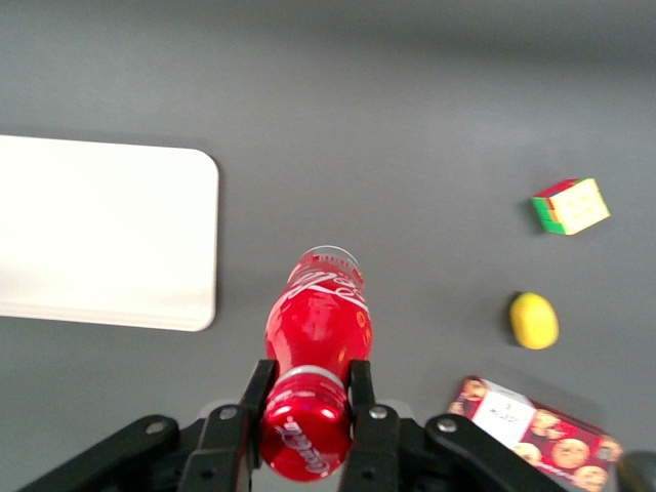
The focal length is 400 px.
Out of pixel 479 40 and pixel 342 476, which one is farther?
pixel 479 40

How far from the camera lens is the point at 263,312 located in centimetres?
59.3

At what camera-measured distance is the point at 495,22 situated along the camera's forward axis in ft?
1.742

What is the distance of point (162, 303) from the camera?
587 millimetres

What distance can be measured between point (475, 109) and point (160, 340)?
0.574 m

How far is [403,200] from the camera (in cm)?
56.7

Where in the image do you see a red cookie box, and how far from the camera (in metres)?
(533, 436), 0.572 metres

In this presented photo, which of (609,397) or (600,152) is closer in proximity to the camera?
(600,152)

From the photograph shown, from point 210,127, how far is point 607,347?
673mm

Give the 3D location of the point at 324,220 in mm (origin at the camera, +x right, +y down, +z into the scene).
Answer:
(-12, -37, 572)

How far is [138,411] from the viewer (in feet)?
2.034

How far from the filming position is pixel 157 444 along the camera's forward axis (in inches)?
3.89

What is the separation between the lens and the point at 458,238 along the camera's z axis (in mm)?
574

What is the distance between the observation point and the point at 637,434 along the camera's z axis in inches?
24.15

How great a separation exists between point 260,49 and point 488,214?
39.5 centimetres

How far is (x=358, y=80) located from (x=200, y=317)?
1.347 ft

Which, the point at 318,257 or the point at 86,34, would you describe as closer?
the point at 318,257

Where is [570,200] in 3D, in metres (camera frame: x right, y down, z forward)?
(0.309, -0.060, 0.510)

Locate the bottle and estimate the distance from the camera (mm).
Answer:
[316, 328], 157 mm
